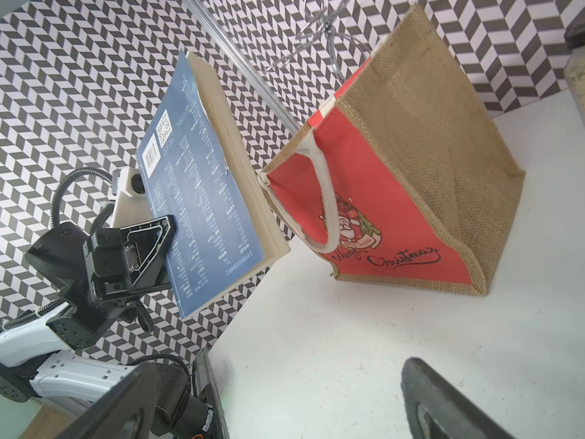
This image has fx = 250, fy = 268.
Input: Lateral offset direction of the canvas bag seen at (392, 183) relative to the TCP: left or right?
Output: right
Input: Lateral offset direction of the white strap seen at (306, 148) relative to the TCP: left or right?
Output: right
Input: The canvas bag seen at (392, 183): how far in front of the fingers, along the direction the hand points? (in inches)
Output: 6.6
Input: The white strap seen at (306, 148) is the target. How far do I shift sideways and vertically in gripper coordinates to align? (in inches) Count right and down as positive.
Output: (1.8, -1.6)
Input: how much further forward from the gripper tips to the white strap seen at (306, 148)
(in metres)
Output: 0.194
